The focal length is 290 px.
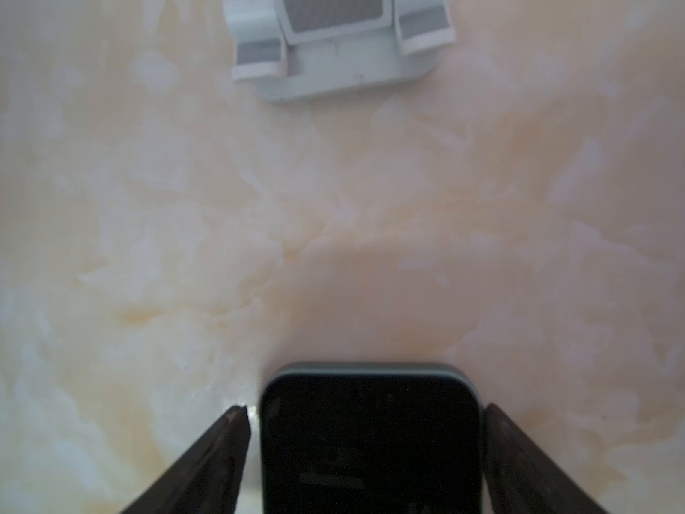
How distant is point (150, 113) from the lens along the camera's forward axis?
0.112 metres

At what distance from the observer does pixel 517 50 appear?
94mm

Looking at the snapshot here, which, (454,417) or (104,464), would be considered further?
(104,464)

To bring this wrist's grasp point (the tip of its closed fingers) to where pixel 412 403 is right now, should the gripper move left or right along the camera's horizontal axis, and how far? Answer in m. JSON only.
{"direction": "right", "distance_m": 0.018}

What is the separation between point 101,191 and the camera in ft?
0.378

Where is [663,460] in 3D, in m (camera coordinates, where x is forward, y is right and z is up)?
(0.087, 0.105, -0.062)

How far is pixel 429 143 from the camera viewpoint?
9.8 centimetres

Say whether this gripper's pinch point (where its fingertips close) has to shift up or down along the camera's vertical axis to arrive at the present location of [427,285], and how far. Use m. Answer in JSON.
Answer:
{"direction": "up", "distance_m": 0.041}

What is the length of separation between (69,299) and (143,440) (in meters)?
0.058

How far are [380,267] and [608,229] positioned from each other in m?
0.076

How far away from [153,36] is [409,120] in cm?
10.0

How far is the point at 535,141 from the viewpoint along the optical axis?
0.093m

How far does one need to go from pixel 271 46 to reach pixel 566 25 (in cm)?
9.8

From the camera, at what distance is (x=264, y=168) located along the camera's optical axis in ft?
0.349

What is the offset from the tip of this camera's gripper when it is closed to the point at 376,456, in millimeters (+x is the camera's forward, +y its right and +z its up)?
(-1, 6, -10)

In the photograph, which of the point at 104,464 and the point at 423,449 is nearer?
the point at 423,449

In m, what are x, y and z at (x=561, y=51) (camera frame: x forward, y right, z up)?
(0.092, 0.074, 0.065)

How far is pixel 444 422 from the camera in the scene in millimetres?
89

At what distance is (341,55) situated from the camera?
0.327ft

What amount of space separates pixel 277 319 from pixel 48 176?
0.103 m

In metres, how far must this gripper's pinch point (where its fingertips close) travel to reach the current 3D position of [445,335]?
0.040

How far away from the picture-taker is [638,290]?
89 millimetres

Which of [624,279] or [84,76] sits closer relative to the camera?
[624,279]

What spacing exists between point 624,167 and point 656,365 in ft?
0.203

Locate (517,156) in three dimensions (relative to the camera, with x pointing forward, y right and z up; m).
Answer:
(0.094, 0.059, 0.032)
